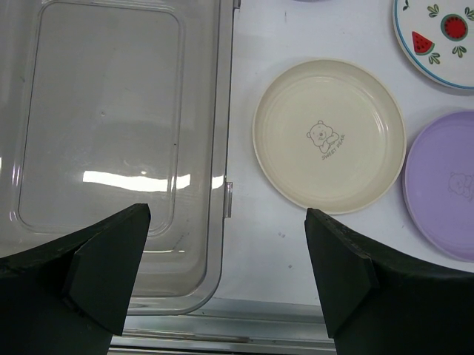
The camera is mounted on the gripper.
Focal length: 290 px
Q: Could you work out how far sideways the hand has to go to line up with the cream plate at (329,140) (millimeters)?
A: right by 126 millimeters
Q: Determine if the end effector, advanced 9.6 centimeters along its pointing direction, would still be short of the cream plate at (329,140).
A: yes
